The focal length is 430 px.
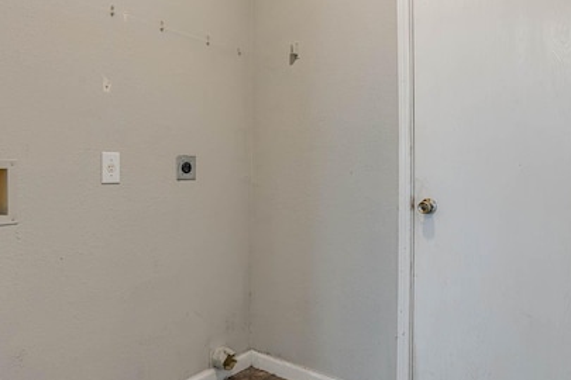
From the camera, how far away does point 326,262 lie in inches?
84.8

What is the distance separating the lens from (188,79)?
2019mm

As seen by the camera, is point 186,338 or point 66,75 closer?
point 66,75

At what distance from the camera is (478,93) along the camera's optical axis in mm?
1717

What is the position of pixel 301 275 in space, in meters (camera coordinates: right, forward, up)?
(0.08, 2.24, -0.43)

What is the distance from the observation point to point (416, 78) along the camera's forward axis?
1.85 metres

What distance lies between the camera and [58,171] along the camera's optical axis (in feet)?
5.13

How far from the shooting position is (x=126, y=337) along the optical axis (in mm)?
1814

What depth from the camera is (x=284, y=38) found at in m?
2.24

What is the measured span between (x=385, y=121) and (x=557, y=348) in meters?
1.07

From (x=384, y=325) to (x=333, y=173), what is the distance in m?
0.73

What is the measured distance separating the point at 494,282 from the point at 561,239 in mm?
286

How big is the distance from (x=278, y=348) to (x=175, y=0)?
1821 mm

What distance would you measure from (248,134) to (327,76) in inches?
21.7

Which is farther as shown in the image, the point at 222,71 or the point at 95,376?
the point at 222,71

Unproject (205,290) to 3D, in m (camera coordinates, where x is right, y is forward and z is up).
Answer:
(-0.40, 2.16, -0.50)

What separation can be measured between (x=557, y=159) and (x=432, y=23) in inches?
28.5

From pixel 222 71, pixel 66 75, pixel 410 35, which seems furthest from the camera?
pixel 222 71

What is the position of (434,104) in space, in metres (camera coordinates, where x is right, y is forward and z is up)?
(0.62, 1.82, 0.36)

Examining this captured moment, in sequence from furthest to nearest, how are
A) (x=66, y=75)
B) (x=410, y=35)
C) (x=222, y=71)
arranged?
(x=222, y=71), (x=410, y=35), (x=66, y=75)

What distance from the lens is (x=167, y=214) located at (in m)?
1.96

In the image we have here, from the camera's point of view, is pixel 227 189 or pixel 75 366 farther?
pixel 227 189

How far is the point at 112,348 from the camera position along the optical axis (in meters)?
1.77
